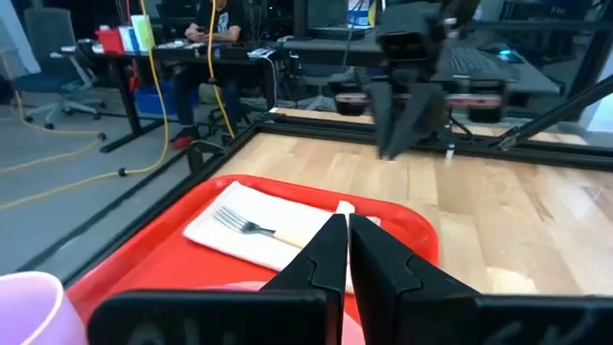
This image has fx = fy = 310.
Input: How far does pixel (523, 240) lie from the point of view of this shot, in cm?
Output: 40.1
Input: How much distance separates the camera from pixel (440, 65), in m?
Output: 0.324
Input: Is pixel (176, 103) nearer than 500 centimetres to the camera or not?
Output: yes
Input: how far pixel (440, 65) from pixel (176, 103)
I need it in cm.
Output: 244.6
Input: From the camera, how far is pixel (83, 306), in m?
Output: 0.306
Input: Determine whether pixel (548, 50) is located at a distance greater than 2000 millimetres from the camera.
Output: yes
